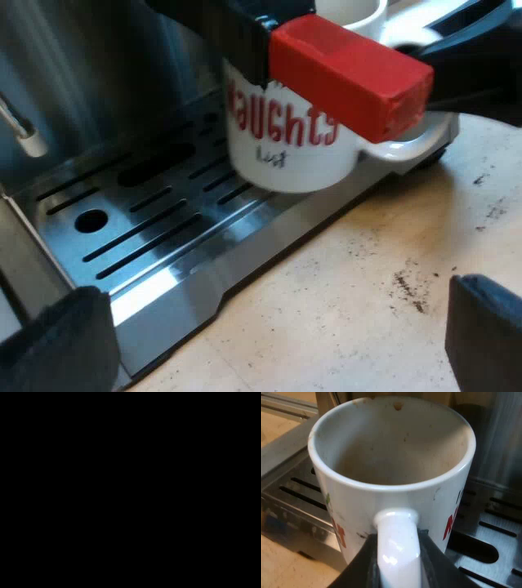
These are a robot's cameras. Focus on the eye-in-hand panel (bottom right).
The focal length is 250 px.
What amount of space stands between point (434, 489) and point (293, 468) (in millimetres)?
233

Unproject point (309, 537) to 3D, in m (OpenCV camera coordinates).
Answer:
(-0.075, 0.038, 0.220)

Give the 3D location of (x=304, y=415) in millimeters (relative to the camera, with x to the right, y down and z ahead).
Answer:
(-180, -158, 501)

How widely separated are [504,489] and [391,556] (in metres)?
0.18

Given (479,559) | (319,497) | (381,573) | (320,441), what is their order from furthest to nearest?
(319,497) → (479,559) → (320,441) → (381,573)

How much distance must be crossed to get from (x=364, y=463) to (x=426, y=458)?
0.149 ft

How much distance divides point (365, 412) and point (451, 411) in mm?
54

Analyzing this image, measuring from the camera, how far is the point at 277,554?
10.60 inches

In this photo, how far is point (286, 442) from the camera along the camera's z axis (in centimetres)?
34.8

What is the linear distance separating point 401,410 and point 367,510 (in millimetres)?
84

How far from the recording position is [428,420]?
0.531 ft

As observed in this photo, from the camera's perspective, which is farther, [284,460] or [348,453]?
[284,460]

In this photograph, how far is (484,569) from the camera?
0.18 meters

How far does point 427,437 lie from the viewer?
16.9cm

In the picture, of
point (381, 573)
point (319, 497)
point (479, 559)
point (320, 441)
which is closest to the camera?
point (381, 573)

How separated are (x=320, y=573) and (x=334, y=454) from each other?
0.15 meters

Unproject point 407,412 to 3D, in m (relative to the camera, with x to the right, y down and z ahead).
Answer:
(0.008, -0.054, 0.165)

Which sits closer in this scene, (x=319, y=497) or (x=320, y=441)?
(x=320, y=441)

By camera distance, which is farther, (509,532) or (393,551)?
(509,532)

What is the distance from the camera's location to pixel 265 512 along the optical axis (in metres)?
0.24

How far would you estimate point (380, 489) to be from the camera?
0.331ft

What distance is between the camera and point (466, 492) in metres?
0.24

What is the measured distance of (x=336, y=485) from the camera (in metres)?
0.11
